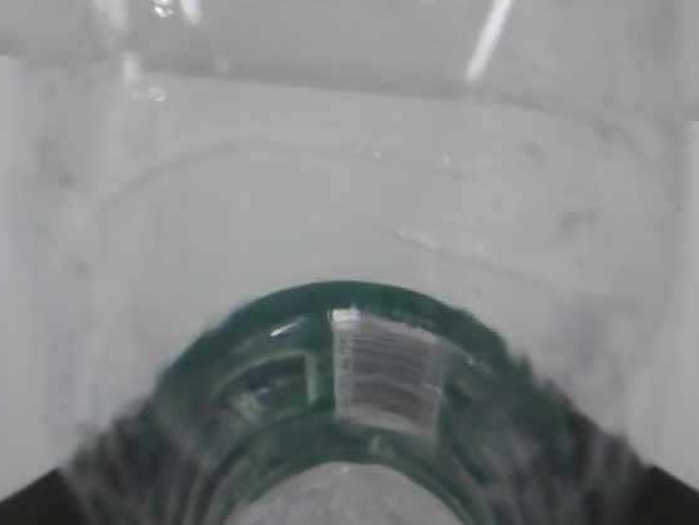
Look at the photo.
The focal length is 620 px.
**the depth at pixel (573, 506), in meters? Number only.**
0.076

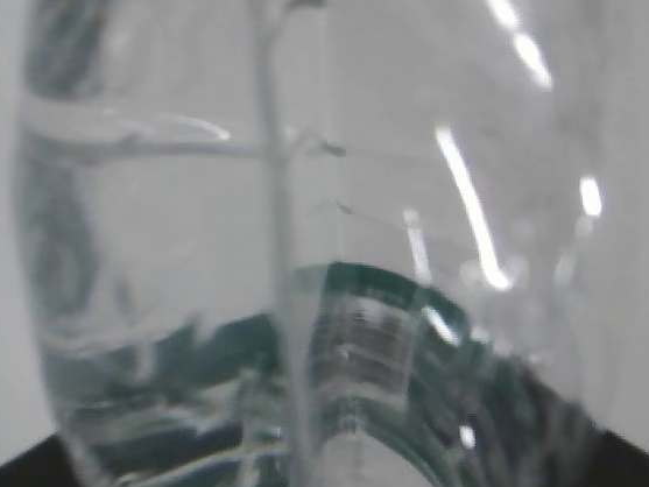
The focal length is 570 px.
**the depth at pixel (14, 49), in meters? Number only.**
0.395

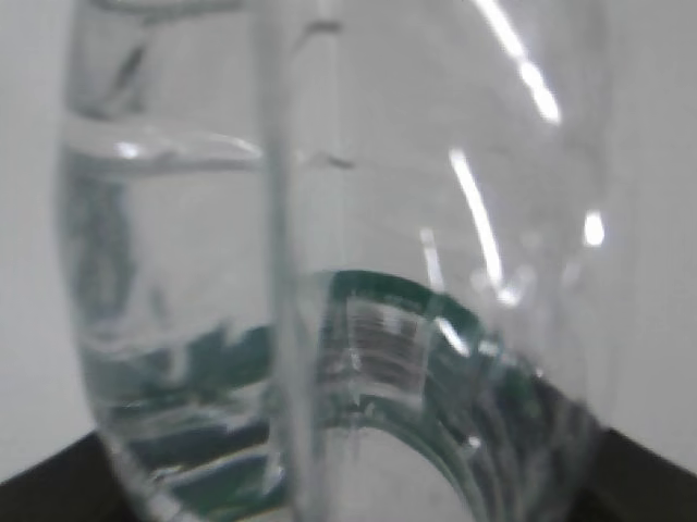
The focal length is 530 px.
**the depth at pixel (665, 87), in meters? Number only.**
0.331

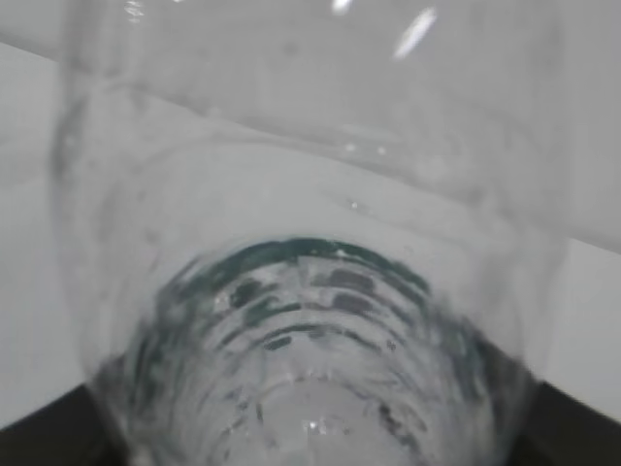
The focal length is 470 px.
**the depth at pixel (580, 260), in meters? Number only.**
0.416

